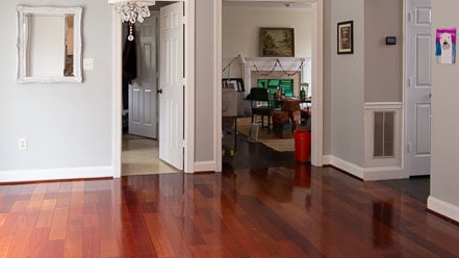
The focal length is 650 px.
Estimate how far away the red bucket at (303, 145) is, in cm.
836.7
